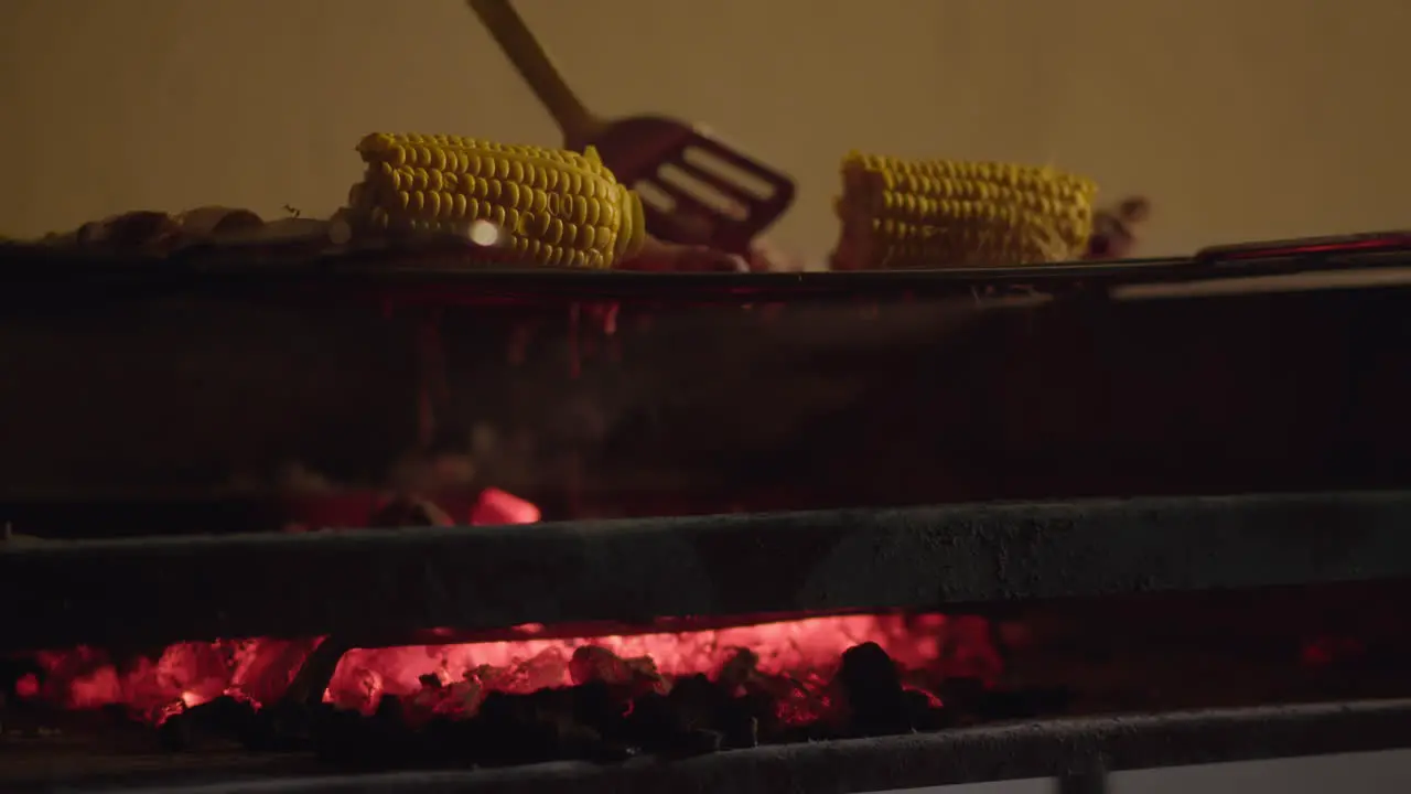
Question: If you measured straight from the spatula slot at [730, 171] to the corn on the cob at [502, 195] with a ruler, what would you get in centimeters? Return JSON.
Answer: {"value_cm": 32.0}

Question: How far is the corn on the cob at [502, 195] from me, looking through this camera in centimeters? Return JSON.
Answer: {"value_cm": 52.8}

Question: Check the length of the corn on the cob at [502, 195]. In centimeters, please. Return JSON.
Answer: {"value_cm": 8.7}

